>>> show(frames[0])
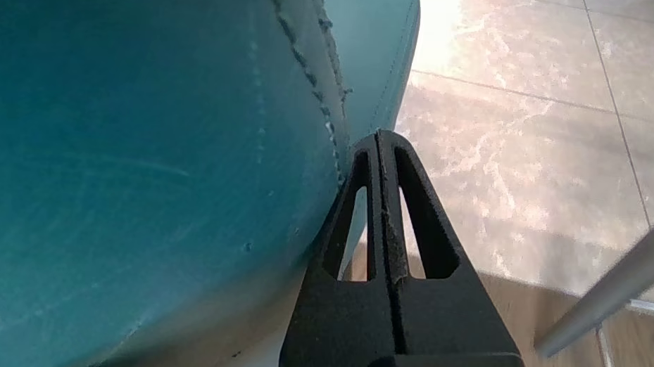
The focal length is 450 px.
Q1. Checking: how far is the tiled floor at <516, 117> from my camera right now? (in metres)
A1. It's roughly 1.21 meters from the lens.

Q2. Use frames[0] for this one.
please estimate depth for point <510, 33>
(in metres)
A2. 1.48 meters, roughly.

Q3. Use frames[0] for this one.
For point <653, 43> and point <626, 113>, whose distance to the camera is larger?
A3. Point <653, 43> is further away.

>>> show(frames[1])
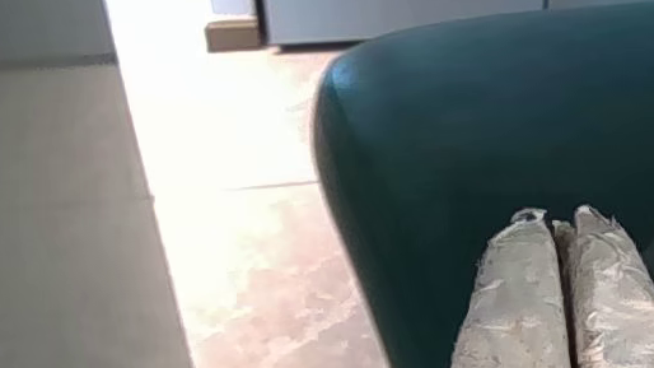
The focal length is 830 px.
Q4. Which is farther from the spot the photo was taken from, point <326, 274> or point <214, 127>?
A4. It's point <214, 127>.

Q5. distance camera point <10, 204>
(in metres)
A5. About 0.40 meters from the camera.

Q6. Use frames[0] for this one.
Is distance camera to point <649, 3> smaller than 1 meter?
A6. No

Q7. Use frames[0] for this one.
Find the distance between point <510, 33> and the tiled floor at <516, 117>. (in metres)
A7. It's about 0.43 meters.

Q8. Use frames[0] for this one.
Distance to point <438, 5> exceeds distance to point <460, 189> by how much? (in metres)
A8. It's 0.53 meters deeper.

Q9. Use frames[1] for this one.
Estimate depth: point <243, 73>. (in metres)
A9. I'd say 1.87 meters.

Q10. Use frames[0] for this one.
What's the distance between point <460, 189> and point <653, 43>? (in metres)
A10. 1.08 meters or so.

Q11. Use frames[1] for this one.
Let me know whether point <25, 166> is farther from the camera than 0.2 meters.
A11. Yes

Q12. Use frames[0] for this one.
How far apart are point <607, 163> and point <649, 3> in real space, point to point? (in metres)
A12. Just about 1.04 meters.

